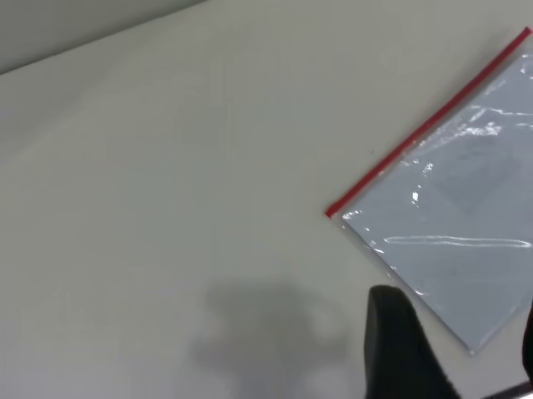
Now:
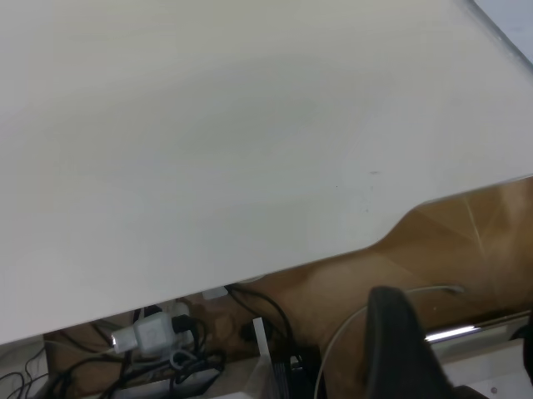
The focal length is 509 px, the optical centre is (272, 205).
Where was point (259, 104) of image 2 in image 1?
[239, 380]
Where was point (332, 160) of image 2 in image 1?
out of view
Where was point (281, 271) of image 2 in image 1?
out of view
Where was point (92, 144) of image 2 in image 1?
out of view
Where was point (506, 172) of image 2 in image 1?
out of view
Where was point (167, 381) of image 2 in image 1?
out of view
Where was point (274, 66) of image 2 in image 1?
[248, 346]
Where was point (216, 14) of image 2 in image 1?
[199, 307]
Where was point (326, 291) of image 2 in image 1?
out of view
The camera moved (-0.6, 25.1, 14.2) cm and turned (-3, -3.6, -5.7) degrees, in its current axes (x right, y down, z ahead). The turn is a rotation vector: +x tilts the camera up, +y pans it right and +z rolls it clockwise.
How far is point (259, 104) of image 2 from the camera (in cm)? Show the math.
Same point in image 1: (239, 380)
Lens distortion: small
Corrected for the turn = (239, 380) rotated by (3, 3.6, 5.7) degrees = (256, 348)
Disparity in y = 348 − 104 = 244 px
Pixels from centre = 348 − 205 = 143 px
Depth = (focal length × move down − pixels from centre × move ahead) / disparity = (509 × 25.1 − 143 × 14.2) / 244 = (12775.9 − 2030.6) / 244 = 10745.3 / 244 = 44.0 cm
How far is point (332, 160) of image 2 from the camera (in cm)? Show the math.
Same point in image 1: out of view, so can't triangulate
Depth by eye ≈ 42.9 cm
